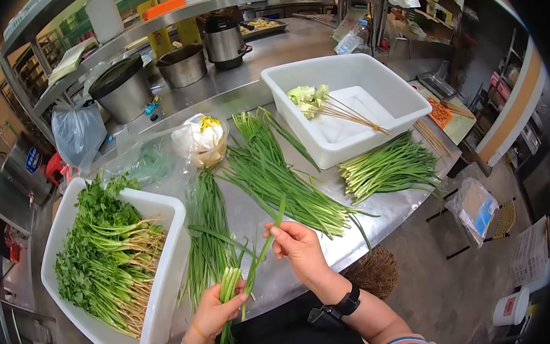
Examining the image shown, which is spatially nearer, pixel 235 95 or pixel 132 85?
pixel 132 85

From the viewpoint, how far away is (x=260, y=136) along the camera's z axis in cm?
62.3

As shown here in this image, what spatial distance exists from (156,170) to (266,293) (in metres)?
0.447

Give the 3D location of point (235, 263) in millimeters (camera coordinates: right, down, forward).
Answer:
(-89, 209, 417)

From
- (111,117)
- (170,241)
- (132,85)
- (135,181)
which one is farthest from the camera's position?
(111,117)

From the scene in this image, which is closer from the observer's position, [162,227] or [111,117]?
[162,227]

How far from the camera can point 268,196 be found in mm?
505

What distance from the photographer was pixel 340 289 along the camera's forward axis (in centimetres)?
27.7

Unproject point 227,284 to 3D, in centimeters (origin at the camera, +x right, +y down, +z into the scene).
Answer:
(-7.8, 19.3, 29.7)

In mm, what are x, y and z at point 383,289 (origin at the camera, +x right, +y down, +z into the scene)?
(436, 447, 598)

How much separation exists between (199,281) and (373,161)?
539 millimetres

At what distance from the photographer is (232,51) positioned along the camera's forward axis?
0.614m

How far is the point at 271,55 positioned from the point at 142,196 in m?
2.271

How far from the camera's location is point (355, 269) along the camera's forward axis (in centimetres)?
63.7

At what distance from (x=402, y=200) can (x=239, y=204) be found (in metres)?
0.462

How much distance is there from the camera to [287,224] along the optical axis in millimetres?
336

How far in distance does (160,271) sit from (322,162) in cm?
47.7

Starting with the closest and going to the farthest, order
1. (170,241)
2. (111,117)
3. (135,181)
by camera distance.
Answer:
(170,241) < (135,181) < (111,117)

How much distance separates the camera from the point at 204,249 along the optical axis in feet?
1.419

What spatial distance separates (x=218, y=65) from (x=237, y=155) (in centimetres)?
37.9

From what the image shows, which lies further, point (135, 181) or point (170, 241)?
point (135, 181)

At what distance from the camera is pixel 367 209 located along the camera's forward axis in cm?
48.5

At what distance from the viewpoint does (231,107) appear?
2.282 feet
